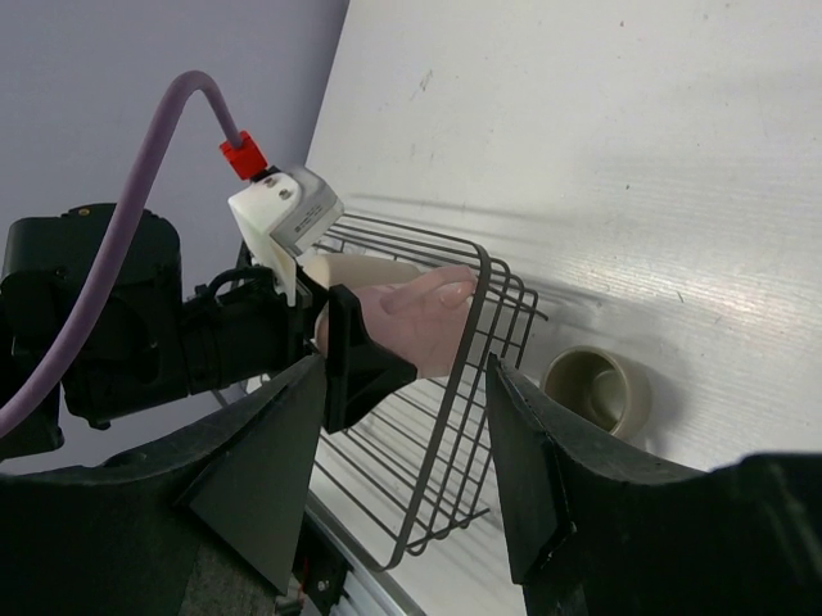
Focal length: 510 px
how far forward along the approach axis is the pink mug relative to the finger tips
1) 17.3 inches
2) 6.0 inches
3) 10.2 inches
4) 3.5 inches
2) 6.0 inches
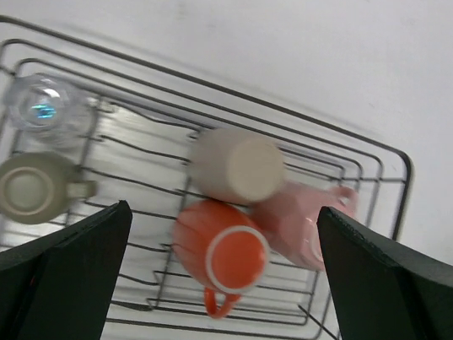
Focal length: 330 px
how far forward along the approach axis is the orange mug @ (219, 245) relative to the finger tips
1) 1.7 inches
2) 1.0 inches
3) 0.6 inches
4) 0.4 inches
1) 1.7 inches
